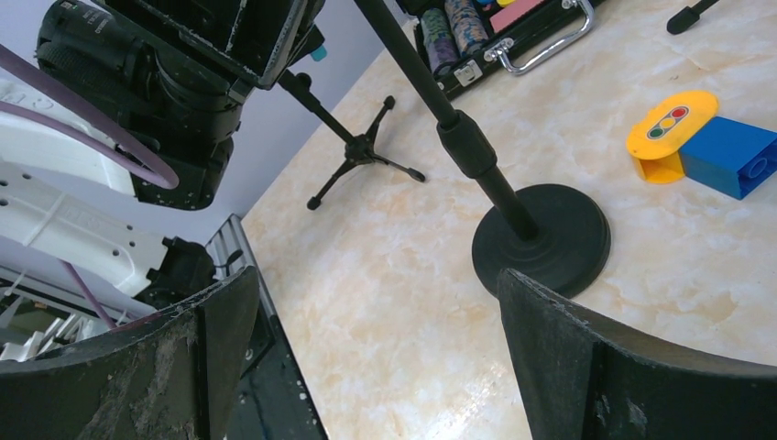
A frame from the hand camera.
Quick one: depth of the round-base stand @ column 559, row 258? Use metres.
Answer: 0.295
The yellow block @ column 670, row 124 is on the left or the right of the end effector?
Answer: right
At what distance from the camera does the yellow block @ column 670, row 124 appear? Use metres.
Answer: 0.277
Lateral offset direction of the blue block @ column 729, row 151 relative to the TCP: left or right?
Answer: right
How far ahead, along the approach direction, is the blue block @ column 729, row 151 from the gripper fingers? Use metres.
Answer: 0.109
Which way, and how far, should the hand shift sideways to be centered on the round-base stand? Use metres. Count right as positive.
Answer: 0.132
